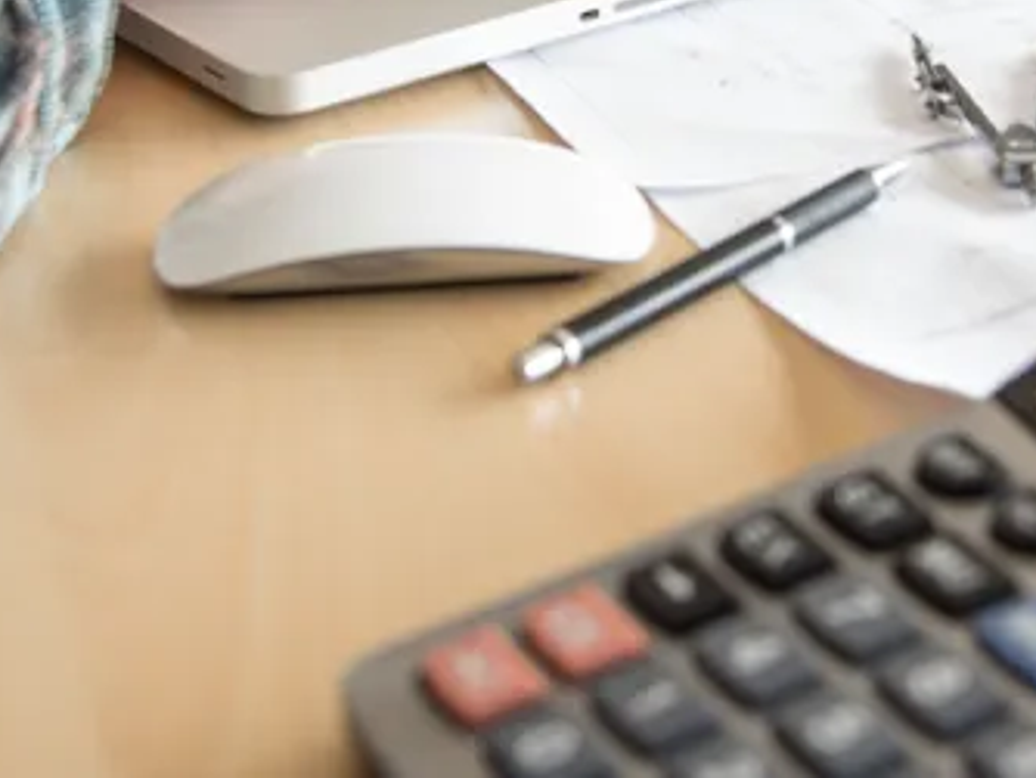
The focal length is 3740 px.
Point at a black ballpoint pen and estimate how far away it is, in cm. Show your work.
Location: (711, 268)
Opposite edges: (516, 373), (969, 137)
Apparent span = sqrt((969 - 516)**2 + (373 - 137)**2) = 511 px
True span ~ 12.7 cm
Distance from the camera = focal length * true span / apparent span = 3740 * 12.7 / 511 = 93.0 cm
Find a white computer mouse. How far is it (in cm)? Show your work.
Location: (404, 215)
Opposite edges: (156, 240), (640, 203)
Apparent span = sqrt((640 - 156)**2 + (240 - 203)**2) = 485 px
True span ~ 11.9 cm
Distance from the camera = focal length * true span / apparent span = 3740 * 11.9 / 485 = 91.8 cm
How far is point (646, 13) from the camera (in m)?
1.073
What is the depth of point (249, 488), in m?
0.862
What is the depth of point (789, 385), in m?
0.897
